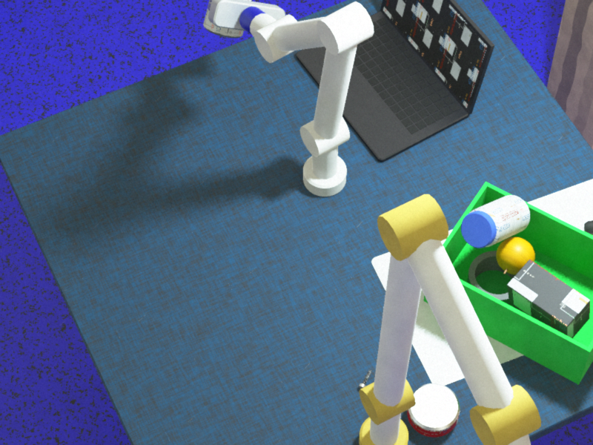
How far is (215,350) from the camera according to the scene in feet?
8.022

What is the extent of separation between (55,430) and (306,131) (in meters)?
1.031

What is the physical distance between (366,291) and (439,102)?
426 mm

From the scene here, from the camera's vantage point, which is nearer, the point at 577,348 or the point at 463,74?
the point at 577,348

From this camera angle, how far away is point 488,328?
2.429m

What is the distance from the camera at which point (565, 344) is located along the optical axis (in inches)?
91.52

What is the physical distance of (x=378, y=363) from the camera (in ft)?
6.815

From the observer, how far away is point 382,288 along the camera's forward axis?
250.4 centimetres

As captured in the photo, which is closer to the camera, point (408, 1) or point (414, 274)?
point (414, 274)

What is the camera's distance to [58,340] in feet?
10.601

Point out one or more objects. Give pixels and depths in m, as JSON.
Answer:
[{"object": "jar", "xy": [495, 222], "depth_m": 2.351}, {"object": "laptop", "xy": [411, 74], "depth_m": 2.739}]

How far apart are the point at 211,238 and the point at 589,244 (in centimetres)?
66.4

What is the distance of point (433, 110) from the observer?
269.3 centimetres

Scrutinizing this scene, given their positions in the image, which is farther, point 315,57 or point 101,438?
point 101,438

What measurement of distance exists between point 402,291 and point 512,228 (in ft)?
1.948

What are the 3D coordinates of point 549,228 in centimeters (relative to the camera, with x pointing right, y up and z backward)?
(43.5, -1.1, -246.0)

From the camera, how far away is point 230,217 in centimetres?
258.8

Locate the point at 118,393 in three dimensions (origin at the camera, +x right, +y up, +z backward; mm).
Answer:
(-300, -287, -2405)
